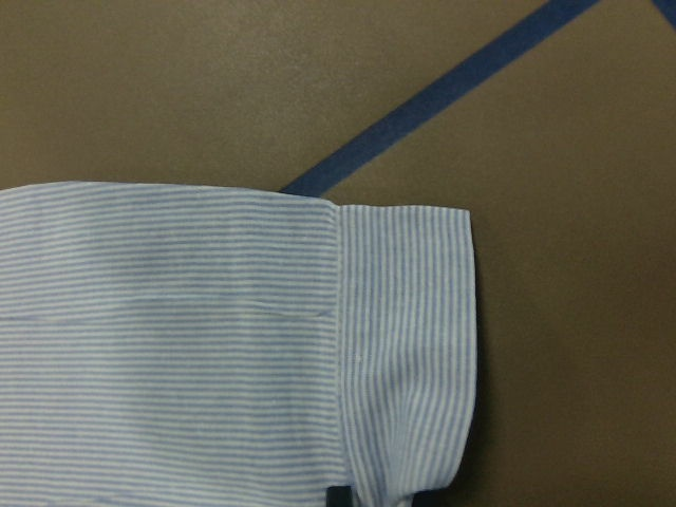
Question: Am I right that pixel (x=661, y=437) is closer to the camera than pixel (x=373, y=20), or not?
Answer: yes

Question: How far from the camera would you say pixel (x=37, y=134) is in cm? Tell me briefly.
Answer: Roughly 19.6 centimeters from the viewpoint.

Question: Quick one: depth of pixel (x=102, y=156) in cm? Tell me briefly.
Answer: Close to 19.0 centimeters.

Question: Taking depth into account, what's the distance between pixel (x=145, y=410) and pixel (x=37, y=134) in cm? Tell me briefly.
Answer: roughly 11.8 centimeters

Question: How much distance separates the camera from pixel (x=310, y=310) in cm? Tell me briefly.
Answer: 16.9 centimeters, roughly.

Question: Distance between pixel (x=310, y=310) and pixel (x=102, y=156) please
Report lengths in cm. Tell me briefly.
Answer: About 10.2 centimeters.

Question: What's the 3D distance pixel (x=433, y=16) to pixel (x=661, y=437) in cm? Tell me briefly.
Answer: My estimate is 15.5 centimeters.

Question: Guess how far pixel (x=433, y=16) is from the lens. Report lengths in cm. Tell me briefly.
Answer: 17.1 centimeters, roughly.

